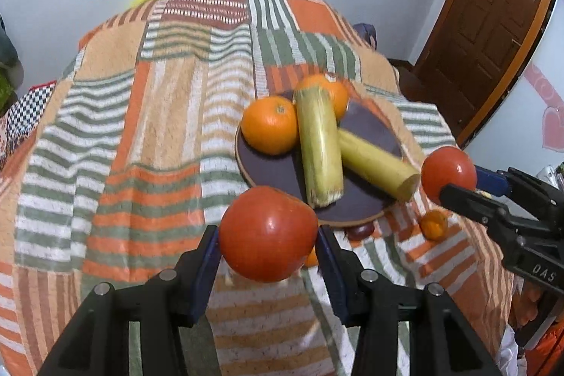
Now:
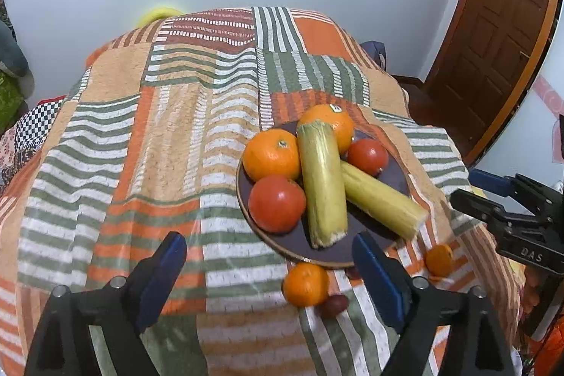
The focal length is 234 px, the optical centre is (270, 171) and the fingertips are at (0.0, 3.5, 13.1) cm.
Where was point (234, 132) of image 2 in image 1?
[231, 101]
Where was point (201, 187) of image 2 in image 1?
[200, 153]
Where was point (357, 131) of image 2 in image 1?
[350, 103]
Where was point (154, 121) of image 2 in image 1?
[151, 93]
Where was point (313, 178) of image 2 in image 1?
[310, 139]
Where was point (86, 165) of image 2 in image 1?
[83, 139]
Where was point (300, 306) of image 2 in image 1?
[303, 267]
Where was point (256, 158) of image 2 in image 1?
[255, 122]
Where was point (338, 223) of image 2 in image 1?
[335, 182]
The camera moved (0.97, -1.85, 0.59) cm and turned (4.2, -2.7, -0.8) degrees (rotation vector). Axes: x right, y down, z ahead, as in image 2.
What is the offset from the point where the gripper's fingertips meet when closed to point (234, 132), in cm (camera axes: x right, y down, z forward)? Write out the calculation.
Same point in image 1: (231, 101)
Lens distortion: too large to triangulate
Depth ~ 26.9 cm
Right of the camera = (x - centre x) * depth / focal length = (234 - 270) * 26.9 / 234 = -4.1 cm
Down from the camera = (y - centre y) * depth / focal length = (132 - 171) * 26.9 / 234 = -4.5 cm
From the fingertips = (right, down, depth) - fingertips = (-4.1, -4.5, 26.9) - (0.0, 3.5, 13.1) = (-4.1, -8.0, 13.8) cm
Would closing now pinch that exact spot? no
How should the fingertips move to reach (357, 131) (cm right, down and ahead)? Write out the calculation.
Same point in image 1: (350, 103)
Lens distortion: too large to triangulate
Depth ~ 29.2 cm
Right of the camera ~ 11.5 cm
Down from the camera ~ -5.2 cm
From the fingertips = (right, down, depth) - fingertips = (11.5, -5.2, 29.2) - (0.0, 3.5, 13.1) = (11.5, -8.7, 16.1) cm
Would closing now pinch that exact spot? no
